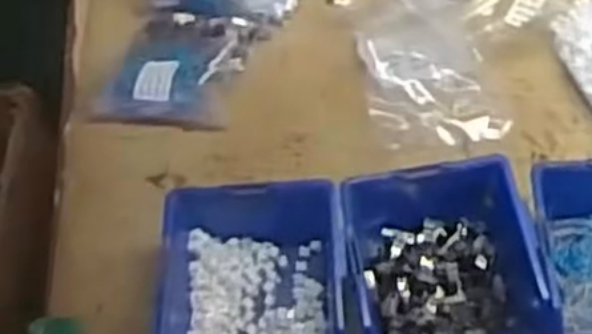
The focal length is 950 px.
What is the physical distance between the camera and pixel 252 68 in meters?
0.78

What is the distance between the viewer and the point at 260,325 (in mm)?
655

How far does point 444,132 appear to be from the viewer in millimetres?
728

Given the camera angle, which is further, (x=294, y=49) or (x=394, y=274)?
(x=294, y=49)

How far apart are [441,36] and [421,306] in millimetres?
237

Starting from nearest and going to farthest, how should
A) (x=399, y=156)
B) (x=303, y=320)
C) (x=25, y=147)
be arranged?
(x=303, y=320) → (x=399, y=156) → (x=25, y=147)

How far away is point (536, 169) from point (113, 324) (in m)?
0.32

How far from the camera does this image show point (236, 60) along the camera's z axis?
0.78 m

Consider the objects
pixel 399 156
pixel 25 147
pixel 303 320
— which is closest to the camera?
pixel 303 320

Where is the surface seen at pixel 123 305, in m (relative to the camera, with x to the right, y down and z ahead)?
(-0.126, 0.101, 0.694)

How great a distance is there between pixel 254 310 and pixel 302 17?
269 mm

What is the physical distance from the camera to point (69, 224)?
71.4cm

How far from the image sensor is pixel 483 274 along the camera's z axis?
2.150 ft

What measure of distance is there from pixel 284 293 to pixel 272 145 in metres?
0.13

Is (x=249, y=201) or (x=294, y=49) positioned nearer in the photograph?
(x=249, y=201)

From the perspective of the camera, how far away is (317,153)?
0.73 meters

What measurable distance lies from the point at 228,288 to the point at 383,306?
111mm

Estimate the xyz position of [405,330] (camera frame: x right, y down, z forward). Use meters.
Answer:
(0.074, 0.111, 0.637)

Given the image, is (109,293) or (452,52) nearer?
(109,293)

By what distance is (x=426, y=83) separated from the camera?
740 millimetres

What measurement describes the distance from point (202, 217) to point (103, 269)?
0.09m

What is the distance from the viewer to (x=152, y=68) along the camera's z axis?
2.496ft

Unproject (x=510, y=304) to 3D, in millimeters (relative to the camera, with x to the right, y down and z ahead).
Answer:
(146, 94, 640)
